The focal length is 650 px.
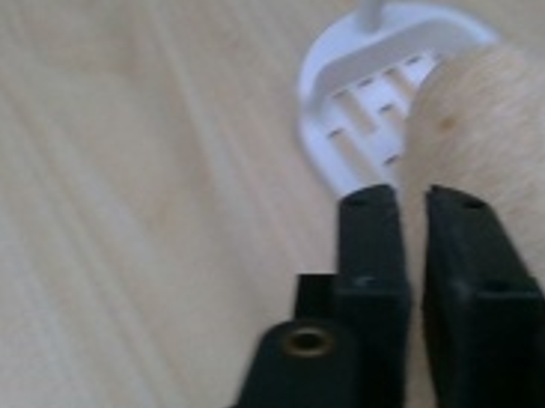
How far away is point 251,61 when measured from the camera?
0.203 m

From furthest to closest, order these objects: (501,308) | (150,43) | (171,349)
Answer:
(150,43) > (171,349) > (501,308)

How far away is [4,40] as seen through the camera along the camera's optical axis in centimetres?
20.7

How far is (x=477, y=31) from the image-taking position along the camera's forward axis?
0.628ft

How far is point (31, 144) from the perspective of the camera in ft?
0.619

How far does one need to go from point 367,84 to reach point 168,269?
0.081m

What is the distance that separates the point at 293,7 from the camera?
0.701 feet

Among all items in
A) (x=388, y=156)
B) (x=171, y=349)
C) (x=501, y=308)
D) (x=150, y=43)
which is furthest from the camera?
(x=150, y=43)

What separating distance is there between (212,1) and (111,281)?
0.100 meters

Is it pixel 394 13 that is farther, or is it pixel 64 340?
pixel 394 13

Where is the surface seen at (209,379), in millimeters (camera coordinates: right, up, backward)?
(-14, -42, -157)

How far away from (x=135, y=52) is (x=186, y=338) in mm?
93

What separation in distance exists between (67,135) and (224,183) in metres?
0.047

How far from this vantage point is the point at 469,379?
2.72 inches

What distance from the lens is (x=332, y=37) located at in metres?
0.187

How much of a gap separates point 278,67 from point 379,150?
0.043m

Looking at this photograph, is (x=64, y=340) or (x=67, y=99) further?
(x=67, y=99)

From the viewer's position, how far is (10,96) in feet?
0.645

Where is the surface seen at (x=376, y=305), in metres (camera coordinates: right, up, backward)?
(0.011, -0.011, -0.069)

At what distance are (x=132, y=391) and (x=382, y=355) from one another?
101 millimetres

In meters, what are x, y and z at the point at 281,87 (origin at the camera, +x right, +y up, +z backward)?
(0.003, 0.036, -0.198)

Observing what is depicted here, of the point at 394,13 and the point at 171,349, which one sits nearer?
the point at 171,349

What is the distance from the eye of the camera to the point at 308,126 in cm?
18.4
